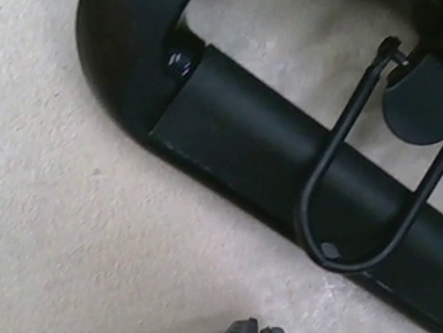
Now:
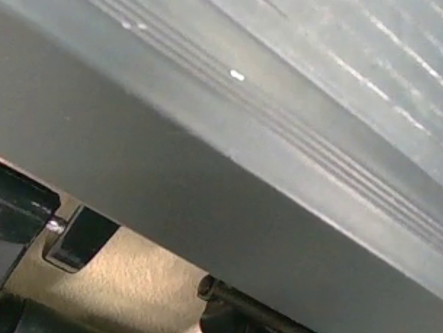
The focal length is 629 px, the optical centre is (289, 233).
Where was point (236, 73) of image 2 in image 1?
out of view
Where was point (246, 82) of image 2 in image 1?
out of view
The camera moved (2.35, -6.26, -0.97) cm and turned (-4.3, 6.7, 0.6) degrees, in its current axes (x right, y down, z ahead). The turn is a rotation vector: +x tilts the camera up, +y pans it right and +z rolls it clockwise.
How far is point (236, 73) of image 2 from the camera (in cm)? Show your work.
Match in image 1: out of view, so can't triangulate
Depth ≈ 5.1 cm
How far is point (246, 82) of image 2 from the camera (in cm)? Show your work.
Match in image 1: out of view, so can't triangulate
Depth ≈ 5.1 cm
